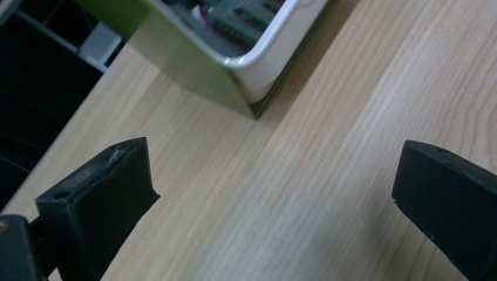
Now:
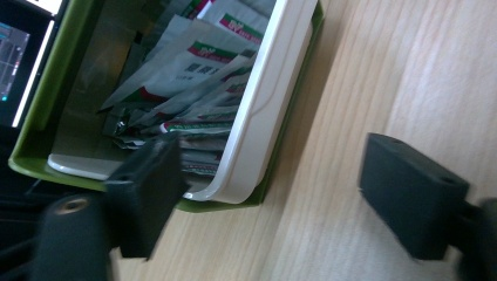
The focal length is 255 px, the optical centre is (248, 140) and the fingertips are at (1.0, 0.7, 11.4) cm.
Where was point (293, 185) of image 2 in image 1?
[293, 105]
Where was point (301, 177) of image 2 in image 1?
[302, 99]
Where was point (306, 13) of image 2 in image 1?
out of view
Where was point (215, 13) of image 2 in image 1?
out of view
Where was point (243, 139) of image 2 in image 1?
[286, 23]
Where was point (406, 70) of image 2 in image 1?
[414, 25]
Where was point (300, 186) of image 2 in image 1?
[300, 106]
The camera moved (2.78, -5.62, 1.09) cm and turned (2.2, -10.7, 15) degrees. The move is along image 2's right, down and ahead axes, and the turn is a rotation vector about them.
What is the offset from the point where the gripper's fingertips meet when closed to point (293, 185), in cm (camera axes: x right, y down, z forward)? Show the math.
Same point in image 1: (293, 105)
Lens distortion: small
With the camera's turn undone = (293, 105) rotated by (-2.2, 10.7, -15) degrees = (333, 96)
Parallax in y = 96 - 185 = -89 px
Pixels from centre = 96 - 140 = -44 px
Depth = (focal length · move down - pixels from centre · move ahead) / parallax = (255 · (-5.62) - (-44) · 1.09) / (-89) = (-1433.1 - (-47.96)) / (-89) = -1385.14 / (-89) = 15.6 cm
Right of the camera = (x - centre x) · depth / focal length = (293 - 248) · 15.6 / 255 = 2.8 cm
Down from the camera = (y - centre y) · depth / focal length = (185 - 140) · 15.6 / 255 = 2.8 cm
Offset = (right, down, depth) - fingertips = (2.8, 2.8, 15.6) - (1.0, 0.7, 11.4) = (1.8, 2.1, 4.2) cm
Between the fingers? no
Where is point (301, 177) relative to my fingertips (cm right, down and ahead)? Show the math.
Same point in image 1: (302, 99)
Lens distortion: small
With the camera's turn undone = (302, 99) rotated by (-2.2, 10.7, -15) degrees = (341, 87)
Parallax in y = 87 - 177 = -90 px
Pixels from centre = 87 - 140 = -53 px
Depth = (focal length · move down - pixels from centre · move ahead) / parallax = (255 · (-5.62) - (-53) · 1.09) / (-90) = (-1433.1 - (-57.77)) / (-90) = -1375.33 / (-90) = 15.3 cm
Right of the camera = (x - centre x) · depth / focal length = (301 - 248) · 15.3 / 255 = 3.2 cm
Down from the camera = (y - centre y) · depth / focal length = (177 - 140) · 15.3 / 255 = 2.2 cm
Offset = (right, down, depth) - fingertips = (3.2, 2.2, 15.3) - (1.0, 0.7, 11.4) = (2.2, 1.5, 3.9) cm
Between the fingers? no
